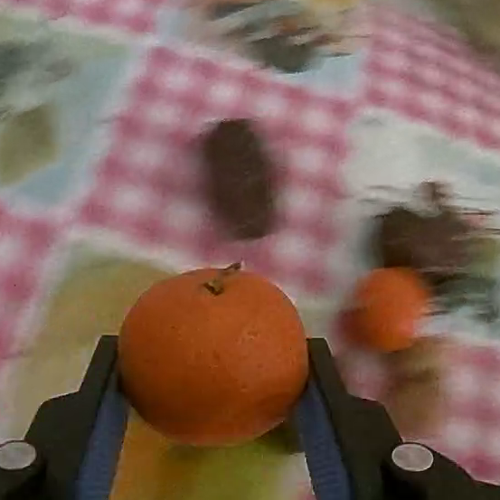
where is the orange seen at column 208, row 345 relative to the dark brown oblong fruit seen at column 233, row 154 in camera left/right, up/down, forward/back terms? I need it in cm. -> left: 1.2 centimeters, down: 4.6 centimeters, back: 14.5 centimeters
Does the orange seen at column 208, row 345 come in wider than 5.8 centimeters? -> no
